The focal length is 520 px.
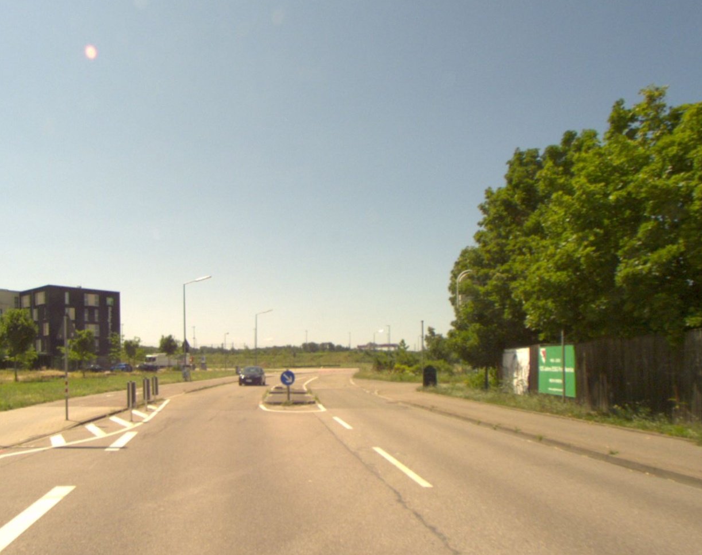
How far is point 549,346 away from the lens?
18219 mm

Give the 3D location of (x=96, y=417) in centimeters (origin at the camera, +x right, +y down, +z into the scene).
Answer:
(-767, 412, 1412)

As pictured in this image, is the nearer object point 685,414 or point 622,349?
point 685,414

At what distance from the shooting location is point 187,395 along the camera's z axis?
25242 mm

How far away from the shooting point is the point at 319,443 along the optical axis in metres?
10.2

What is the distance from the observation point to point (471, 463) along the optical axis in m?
8.81

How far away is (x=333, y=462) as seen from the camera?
839 centimetres

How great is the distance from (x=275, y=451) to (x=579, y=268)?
9.00 metres

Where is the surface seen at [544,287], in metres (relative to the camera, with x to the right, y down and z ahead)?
(4.36, 0.37, 14.07)

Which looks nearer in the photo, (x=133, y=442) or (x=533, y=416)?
(x=133, y=442)

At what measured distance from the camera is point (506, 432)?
486 inches

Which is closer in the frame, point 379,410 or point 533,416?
point 533,416

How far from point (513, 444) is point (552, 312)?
4.61m

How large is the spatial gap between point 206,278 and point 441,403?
2842cm

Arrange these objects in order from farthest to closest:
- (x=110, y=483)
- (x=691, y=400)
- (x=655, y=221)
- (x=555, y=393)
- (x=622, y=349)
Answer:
(x=555, y=393), (x=622, y=349), (x=655, y=221), (x=691, y=400), (x=110, y=483)

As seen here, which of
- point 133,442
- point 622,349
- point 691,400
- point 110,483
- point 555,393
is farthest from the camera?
point 555,393

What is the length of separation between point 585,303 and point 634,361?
1722 mm

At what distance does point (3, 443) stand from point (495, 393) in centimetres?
1678

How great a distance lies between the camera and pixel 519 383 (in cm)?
2005

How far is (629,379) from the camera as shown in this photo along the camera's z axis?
13.9 metres

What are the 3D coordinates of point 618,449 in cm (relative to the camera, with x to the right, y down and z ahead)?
(443, 303, 987)

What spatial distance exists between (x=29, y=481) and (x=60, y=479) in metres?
0.44

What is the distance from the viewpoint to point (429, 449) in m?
10.0
